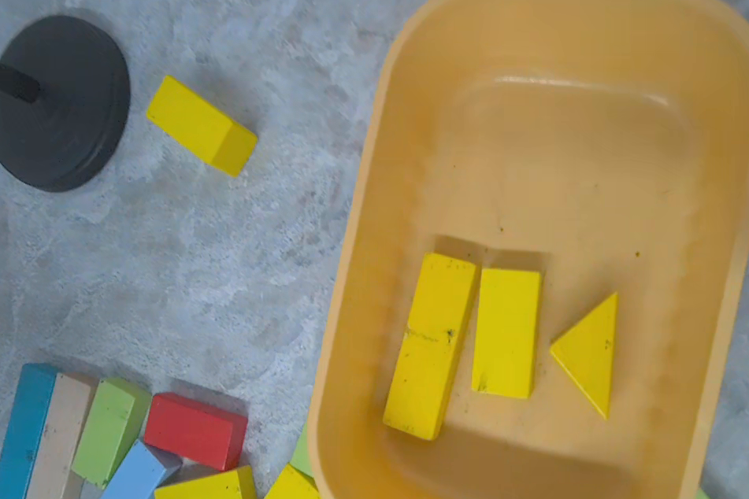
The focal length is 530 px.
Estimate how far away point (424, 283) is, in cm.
28.3
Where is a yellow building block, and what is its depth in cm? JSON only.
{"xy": [183, 113], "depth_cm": 32.3}
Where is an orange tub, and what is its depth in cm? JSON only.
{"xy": [566, 146], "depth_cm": 28.3}
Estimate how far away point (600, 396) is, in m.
0.247
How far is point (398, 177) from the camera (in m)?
0.269
